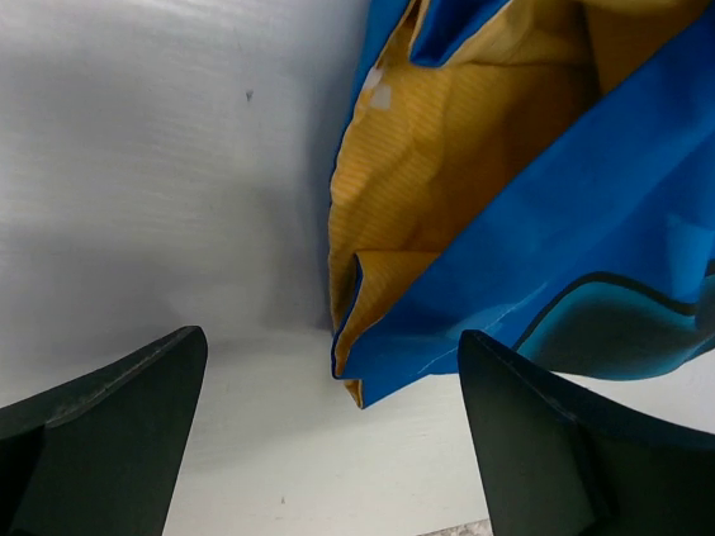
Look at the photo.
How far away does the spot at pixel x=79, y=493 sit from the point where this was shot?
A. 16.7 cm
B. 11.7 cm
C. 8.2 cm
C

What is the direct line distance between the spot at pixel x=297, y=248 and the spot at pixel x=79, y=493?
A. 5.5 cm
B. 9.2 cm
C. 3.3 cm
B

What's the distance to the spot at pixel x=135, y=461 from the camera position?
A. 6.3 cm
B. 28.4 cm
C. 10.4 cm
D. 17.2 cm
C

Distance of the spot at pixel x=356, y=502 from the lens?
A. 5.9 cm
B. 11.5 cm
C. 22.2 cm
C

